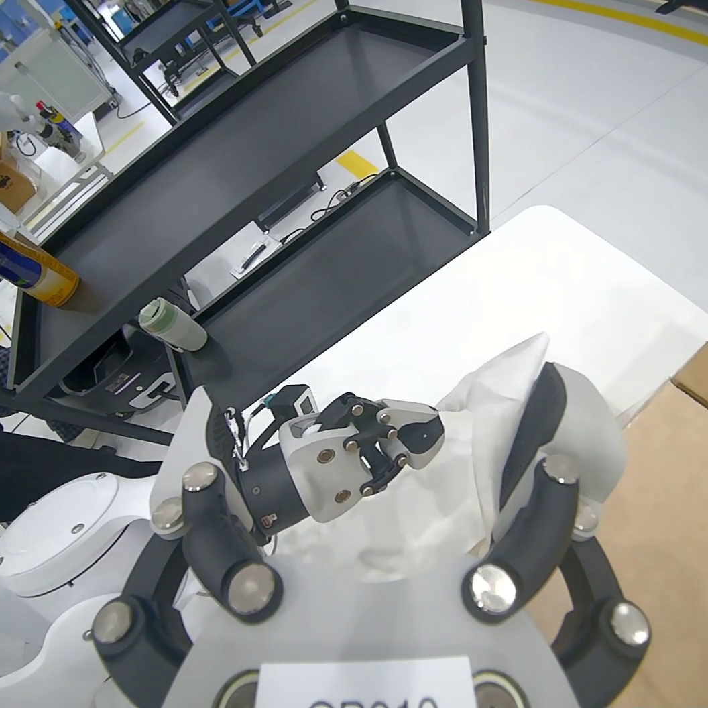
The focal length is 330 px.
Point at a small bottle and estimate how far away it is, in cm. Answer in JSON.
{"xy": [159, 318], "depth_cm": 66.0}
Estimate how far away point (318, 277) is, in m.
0.773
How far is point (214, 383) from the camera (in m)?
0.719
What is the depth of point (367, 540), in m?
0.332
